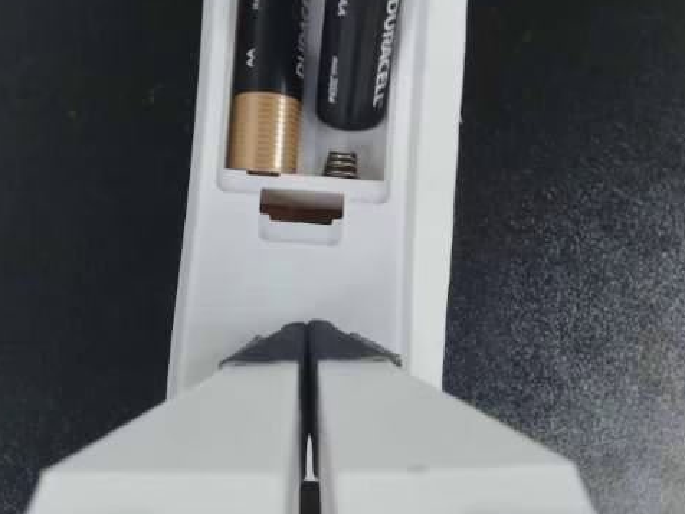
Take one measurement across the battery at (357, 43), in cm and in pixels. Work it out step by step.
True span: about 1.3 cm
Endpoints: (323, 40), (393, 47)
Span in pixels = sqrt((393 - 323)^2 + (47 - 40)^2) = 70 px
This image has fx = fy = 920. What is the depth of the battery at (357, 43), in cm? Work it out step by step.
Distance = focal length * true span / span in pixels = 920 * 1.3 / 70 = 17.1 cm
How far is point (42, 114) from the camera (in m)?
0.189
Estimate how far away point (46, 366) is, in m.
0.186
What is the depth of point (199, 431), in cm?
7.8
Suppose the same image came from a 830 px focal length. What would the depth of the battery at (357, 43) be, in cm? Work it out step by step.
Distance = focal length * true span / span in pixels = 830 * 1.3 / 70 = 15.4 cm
